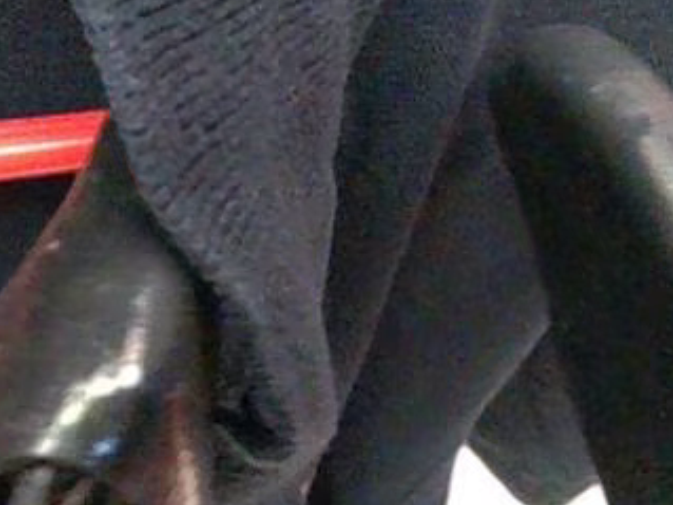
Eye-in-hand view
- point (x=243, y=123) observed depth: 6.6 cm
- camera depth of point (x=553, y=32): 9.4 cm
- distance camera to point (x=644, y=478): 7.1 cm
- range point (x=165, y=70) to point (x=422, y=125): 6.2 cm
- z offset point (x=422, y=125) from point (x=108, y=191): 5.1 cm
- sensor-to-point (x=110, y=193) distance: 6.5 cm
